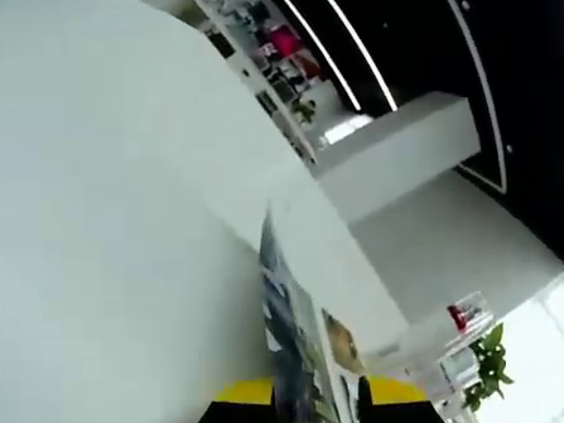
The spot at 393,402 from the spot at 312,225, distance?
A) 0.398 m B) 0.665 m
A)

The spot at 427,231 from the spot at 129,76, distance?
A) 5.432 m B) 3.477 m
B)

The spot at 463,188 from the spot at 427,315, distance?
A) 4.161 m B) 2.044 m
B)

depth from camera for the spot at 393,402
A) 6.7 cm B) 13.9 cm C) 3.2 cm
A)

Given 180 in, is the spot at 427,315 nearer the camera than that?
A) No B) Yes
B)

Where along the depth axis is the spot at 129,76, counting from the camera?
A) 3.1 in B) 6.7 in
B)

